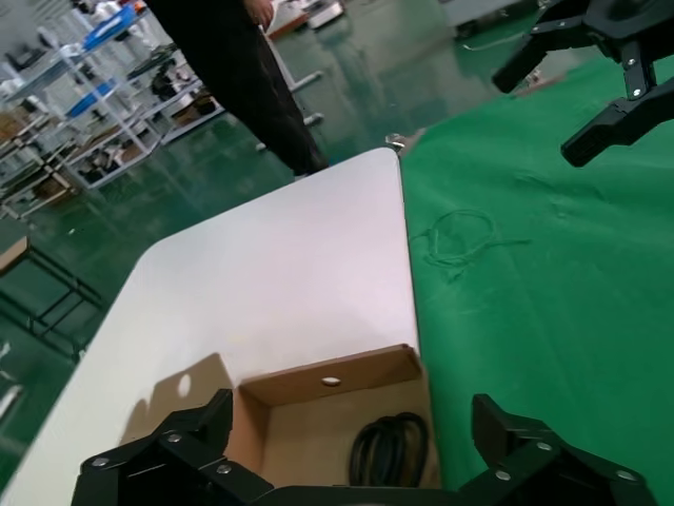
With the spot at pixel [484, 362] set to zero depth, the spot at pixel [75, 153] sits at 127 inches.
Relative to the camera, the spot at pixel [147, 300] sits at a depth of 25 inches.
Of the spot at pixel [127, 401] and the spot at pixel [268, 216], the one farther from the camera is the spot at pixel [268, 216].
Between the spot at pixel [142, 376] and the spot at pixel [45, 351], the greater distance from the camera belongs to the spot at pixel [45, 351].
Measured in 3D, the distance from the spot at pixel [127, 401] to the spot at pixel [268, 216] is 12 inches.
